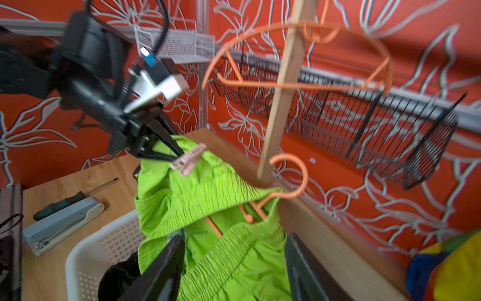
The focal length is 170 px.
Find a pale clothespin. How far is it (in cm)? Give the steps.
Location: (186, 162)
Endpoints: (177, 170), (206, 149)
Size in pixels = √((206 - 177)² + (170 - 149)²) = 36 px
True size ≈ 5.3 cm
Depth = focal length · true size / size in pixels = 170 · 5.3 / 36 = 25.0 cm
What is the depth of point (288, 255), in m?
0.090
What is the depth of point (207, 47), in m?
0.673
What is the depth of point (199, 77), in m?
0.865
